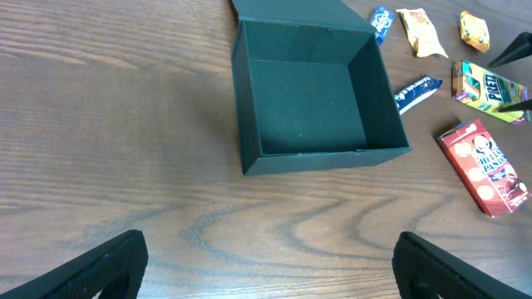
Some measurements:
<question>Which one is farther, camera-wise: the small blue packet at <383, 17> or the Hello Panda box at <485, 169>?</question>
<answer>the small blue packet</answer>
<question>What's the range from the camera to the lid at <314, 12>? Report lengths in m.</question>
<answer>0.390 m</answer>
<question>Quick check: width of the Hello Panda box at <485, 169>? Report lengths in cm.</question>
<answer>7.6 cm</answer>
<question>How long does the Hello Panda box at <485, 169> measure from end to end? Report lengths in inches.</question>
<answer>5.7 in</answer>
